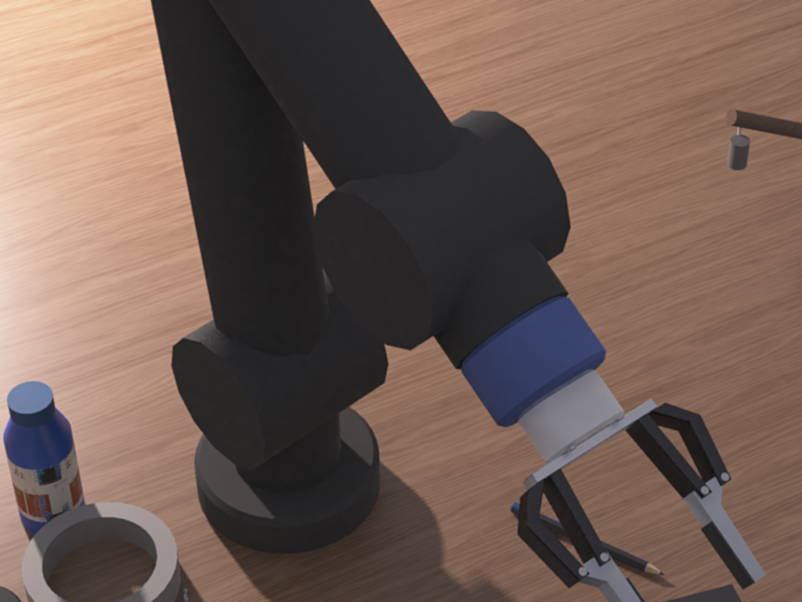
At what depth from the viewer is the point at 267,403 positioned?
1212 mm

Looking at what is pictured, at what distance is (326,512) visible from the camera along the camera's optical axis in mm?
1290

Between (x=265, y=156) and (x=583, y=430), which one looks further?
(x=265, y=156)

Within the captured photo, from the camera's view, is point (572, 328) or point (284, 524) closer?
point (572, 328)

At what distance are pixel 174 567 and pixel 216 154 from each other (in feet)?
0.977

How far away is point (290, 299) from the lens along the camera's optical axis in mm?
1200

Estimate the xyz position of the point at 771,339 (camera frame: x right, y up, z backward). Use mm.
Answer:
(280, -29, -1456)

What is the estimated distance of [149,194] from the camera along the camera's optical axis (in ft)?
5.227

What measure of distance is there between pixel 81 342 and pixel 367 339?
0.999 ft

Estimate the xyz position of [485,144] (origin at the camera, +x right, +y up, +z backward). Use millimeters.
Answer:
(46, 85, -1052)

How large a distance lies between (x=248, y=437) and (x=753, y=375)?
409 millimetres

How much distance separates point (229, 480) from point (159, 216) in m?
0.333

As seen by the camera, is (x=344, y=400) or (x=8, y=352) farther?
(x=8, y=352)

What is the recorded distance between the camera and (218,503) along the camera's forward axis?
4.259 ft

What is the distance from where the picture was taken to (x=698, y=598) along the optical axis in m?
1.217

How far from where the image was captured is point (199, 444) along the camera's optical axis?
1.340 meters

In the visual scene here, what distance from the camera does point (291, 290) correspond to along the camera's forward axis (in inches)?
47.11
